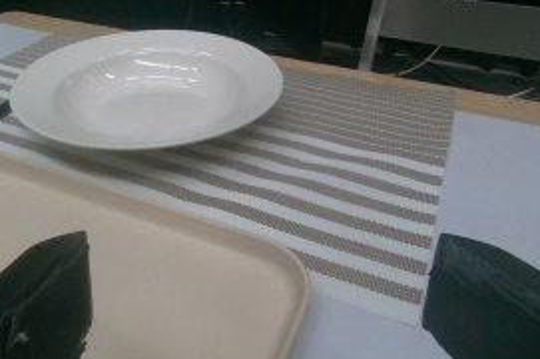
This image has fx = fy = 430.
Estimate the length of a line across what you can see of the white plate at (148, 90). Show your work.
Physical size ≈ 20.7 cm
Opposite edges: (10, 100), (281, 79)
Size in the image = √((281 - 10)² + (100 - 79)²) = 272 px
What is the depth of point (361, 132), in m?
0.348
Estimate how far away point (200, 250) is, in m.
0.250
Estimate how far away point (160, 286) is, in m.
0.232
